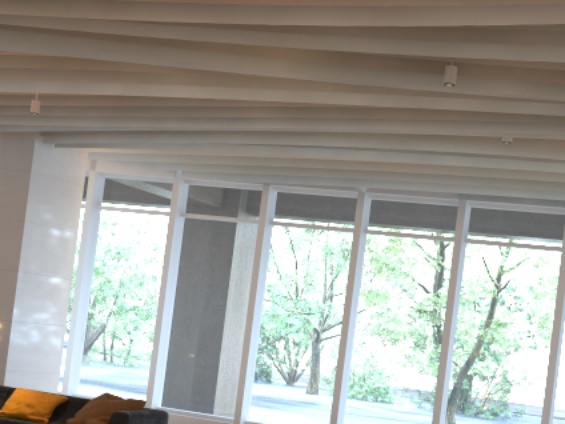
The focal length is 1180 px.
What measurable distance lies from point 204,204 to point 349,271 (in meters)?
2.48

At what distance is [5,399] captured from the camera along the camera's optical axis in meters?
12.6

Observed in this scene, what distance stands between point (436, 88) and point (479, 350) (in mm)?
6808

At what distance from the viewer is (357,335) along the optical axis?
15.7m

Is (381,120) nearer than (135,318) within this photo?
Yes

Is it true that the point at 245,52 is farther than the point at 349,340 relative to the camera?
No

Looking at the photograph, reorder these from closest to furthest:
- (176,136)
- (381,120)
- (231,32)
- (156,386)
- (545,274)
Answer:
(231,32)
(381,120)
(176,136)
(545,274)
(156,386)

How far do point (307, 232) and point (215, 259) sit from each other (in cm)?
142

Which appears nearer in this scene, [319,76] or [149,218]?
[319,76]

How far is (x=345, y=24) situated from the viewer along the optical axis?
748 centimetres

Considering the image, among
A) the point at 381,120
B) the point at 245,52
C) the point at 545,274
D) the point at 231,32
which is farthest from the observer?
the point at 545,274

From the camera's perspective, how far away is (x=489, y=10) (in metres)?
7.05

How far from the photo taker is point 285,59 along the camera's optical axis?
8990 mm

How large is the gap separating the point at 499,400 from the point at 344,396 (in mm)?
2071

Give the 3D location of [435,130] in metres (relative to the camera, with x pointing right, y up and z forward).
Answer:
(1.36, 0.73, 10.64)

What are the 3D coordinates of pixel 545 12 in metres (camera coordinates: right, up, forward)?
(1.51, 1.14, 6.88)

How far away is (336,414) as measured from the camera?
1546 centimetres

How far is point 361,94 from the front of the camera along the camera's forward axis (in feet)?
32.6

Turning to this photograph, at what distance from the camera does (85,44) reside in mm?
9190

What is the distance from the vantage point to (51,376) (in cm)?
1551

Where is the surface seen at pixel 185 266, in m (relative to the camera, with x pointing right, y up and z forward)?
(-1.37, -0.77, 16.82)

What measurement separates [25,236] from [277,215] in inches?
139

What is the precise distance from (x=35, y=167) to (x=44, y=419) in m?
3.97
